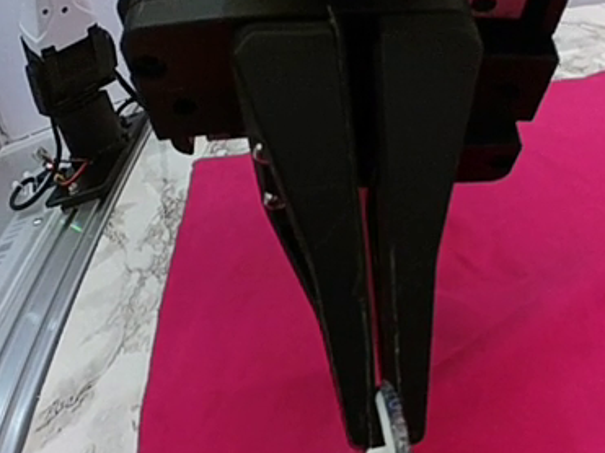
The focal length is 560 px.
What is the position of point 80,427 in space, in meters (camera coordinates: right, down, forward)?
(-0.113, 0.098, 0.254)

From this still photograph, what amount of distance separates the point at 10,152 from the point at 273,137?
0.760 metres

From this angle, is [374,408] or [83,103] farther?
[83,103]

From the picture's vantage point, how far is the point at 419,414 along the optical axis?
93 millimetres

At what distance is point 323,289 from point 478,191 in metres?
0.256

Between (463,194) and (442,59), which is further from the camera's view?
(463,194)

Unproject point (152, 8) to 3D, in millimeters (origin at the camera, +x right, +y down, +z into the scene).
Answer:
(-31, -43, 105)

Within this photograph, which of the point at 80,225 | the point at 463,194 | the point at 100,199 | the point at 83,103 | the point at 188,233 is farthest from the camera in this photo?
the point at 83,103

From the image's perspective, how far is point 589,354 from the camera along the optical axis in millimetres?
197

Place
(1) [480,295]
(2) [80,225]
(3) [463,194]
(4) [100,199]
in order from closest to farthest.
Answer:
1. (1) [480,295]
2. (3) [463,194]
3. (2) [80,225]
4. (4) [100,199]

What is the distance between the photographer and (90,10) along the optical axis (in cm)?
46.3

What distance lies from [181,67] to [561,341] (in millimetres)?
175

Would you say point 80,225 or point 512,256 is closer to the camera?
point 512,256

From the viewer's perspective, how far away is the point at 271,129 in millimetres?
98

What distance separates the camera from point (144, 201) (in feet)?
1.487

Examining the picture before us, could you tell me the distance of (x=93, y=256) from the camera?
39.8cm

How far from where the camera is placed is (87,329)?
323 mm

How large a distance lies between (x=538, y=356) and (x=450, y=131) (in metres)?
0.140

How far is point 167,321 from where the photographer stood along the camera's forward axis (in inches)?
11.98

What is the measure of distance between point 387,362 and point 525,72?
0.079 metres

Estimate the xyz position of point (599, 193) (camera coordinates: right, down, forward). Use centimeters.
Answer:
(17.1, -2.1, 29.4)

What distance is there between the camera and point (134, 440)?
0.785 feet

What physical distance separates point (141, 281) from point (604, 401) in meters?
0.276
